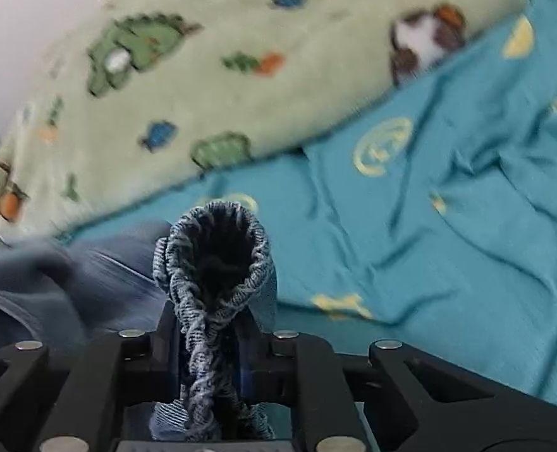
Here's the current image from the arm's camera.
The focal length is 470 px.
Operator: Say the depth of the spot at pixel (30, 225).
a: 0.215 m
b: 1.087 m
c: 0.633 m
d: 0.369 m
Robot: c
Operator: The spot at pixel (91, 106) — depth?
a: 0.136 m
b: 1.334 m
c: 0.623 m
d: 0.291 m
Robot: c
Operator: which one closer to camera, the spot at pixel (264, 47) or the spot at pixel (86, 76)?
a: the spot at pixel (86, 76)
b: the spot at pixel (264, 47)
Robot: b
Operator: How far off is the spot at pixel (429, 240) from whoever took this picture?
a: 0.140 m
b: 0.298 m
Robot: b
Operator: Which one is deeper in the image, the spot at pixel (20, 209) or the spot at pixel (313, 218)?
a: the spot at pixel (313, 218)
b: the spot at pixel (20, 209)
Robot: b
